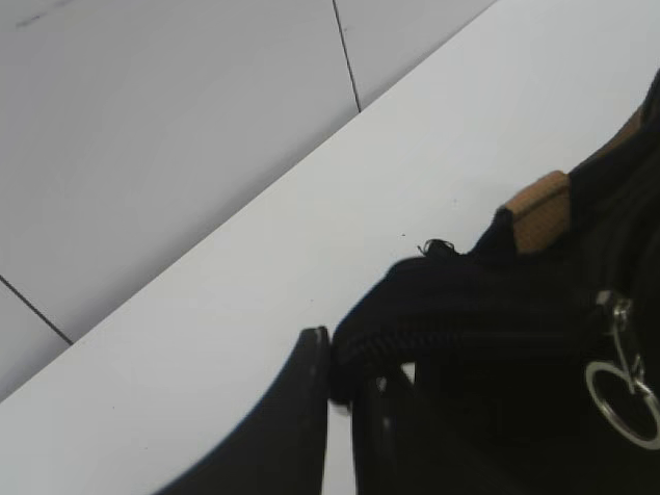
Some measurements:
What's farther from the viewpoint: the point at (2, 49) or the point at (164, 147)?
the point at (164, 147)
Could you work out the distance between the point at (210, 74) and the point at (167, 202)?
about 10.7cm
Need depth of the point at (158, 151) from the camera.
about 39.3cm
